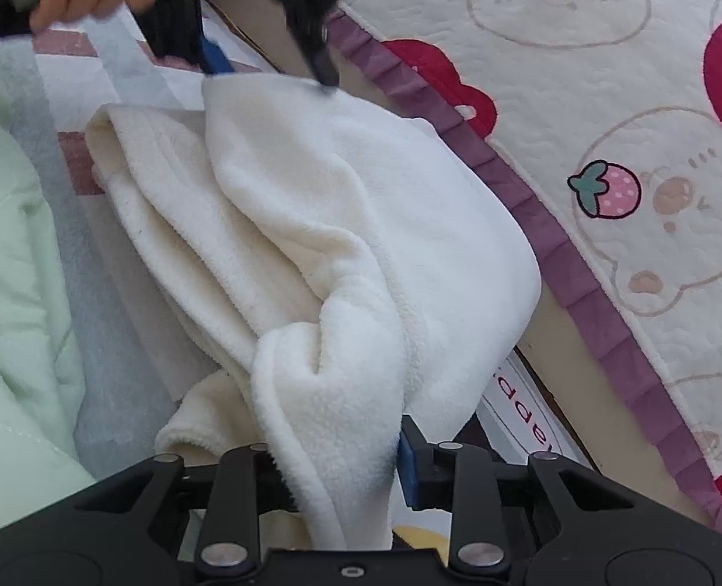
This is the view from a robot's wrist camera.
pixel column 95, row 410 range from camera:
14.3 centimeters
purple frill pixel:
column 544, row 230
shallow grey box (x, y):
Not found
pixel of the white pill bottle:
No white pill bottle visible
